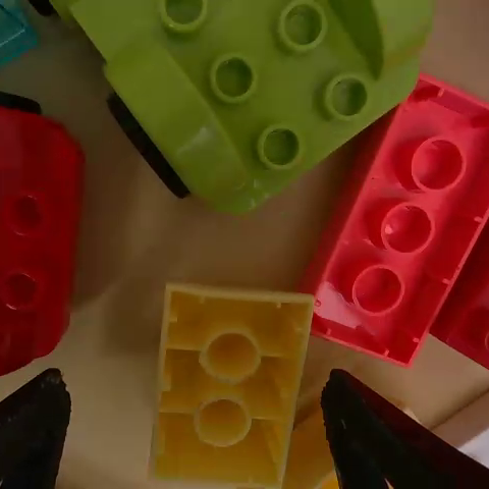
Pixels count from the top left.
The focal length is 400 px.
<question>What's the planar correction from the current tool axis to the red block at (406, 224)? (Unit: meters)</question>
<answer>You'd move 0.054m to the right and 0.034m up.</answer>
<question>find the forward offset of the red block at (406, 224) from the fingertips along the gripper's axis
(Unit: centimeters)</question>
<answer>Still 2.3cm.</answer>
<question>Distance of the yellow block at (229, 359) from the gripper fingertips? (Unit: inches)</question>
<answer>It's 0.5in.</answer>
